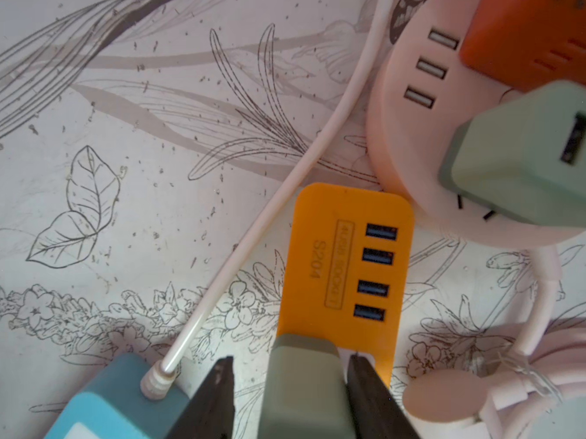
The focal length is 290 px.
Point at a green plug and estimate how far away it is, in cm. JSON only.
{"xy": [304, 404], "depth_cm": 7.7}
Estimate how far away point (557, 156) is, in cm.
7.3
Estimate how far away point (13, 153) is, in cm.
15.6
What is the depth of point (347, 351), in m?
0.12
